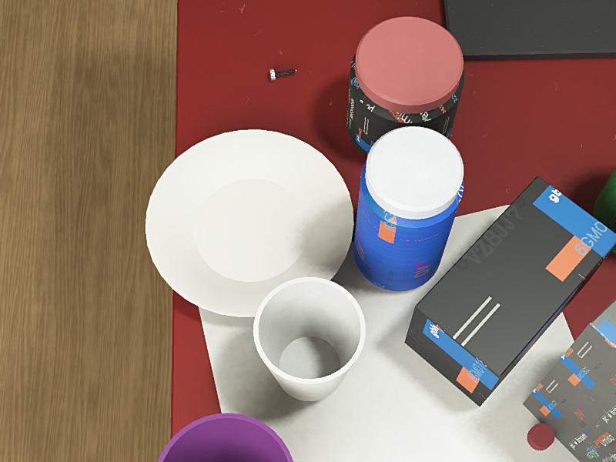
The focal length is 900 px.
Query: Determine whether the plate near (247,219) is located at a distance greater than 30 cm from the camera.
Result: yes
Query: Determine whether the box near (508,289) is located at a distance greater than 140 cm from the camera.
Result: no
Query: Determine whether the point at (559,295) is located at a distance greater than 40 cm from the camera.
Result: yes
